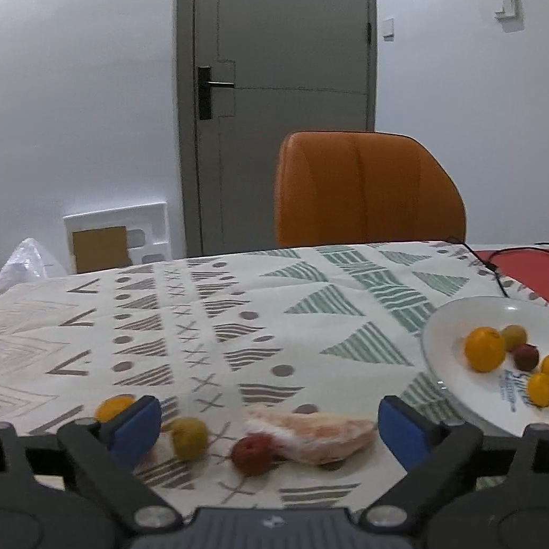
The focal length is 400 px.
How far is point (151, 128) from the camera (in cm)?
142.7
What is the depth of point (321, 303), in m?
0.400
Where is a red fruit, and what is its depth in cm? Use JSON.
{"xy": [252, 453], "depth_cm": 21.6}
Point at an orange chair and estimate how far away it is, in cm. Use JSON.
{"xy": [365, 189], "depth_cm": 81.5}
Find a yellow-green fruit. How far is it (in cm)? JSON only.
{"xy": [190, 438], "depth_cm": 22.3}
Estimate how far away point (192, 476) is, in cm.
21.9
